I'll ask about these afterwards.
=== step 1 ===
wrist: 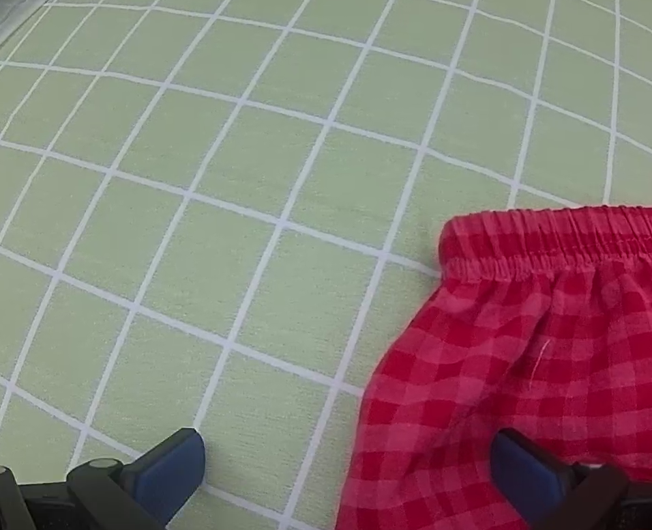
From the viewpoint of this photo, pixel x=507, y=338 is 15 cm away.
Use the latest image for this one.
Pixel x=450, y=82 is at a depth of 20 cm.
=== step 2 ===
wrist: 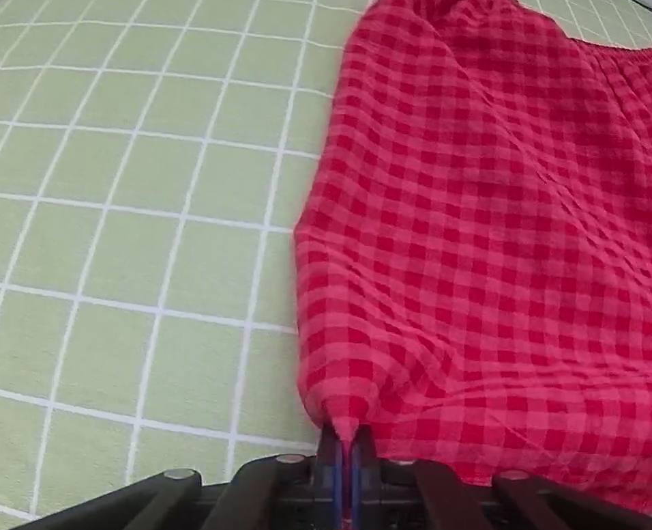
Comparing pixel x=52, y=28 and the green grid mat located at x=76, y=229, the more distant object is pixel x=52, y=28.
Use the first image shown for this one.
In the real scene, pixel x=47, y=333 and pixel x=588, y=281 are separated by 19 cm, point to point.
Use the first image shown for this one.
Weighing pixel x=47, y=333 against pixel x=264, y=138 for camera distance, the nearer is pixel x=47, y=333.
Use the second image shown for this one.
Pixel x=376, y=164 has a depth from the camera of 23 cm.
